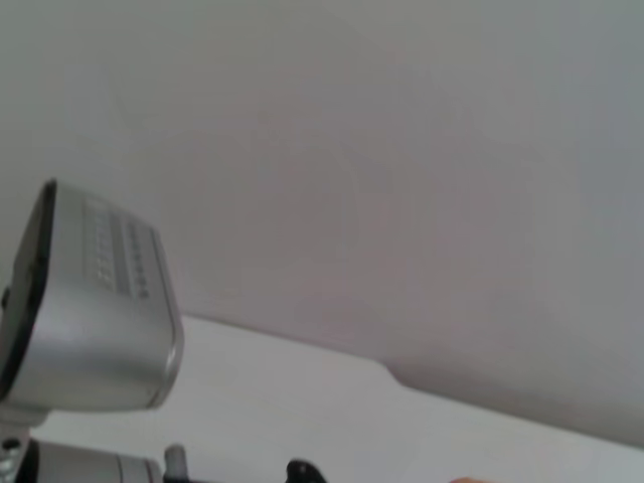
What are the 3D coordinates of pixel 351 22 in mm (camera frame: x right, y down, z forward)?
(15, -146, 407)

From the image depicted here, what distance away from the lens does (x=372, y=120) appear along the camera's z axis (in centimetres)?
44.1

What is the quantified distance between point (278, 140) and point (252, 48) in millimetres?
73

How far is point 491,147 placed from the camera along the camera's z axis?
40.5 centimetres

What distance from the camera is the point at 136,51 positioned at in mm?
514

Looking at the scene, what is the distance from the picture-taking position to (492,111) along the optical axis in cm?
39.0

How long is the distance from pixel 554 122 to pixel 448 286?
167mm

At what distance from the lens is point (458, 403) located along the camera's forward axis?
526 millimetres

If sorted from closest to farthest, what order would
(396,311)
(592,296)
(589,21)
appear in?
(589,21)
(592,296)
(396,311)

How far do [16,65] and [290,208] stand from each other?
31.6cm

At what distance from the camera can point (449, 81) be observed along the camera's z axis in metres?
0.397

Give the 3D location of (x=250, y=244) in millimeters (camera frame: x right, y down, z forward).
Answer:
(-75, 1, 575)

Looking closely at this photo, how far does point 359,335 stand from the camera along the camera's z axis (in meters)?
0.576

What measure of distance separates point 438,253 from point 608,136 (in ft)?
0.517

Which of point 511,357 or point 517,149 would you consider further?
point 511,357

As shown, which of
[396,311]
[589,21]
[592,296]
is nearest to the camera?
[589,21]

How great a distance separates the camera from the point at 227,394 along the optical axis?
0.557 meters

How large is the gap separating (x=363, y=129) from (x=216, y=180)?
0.552 ft

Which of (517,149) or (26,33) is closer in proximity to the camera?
(517,149)

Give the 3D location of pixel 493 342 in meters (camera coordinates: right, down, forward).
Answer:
(0.135, 0.082, 0.501)

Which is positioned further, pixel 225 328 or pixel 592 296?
pixel 225 328

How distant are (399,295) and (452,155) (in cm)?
14.8

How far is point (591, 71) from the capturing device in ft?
1.146
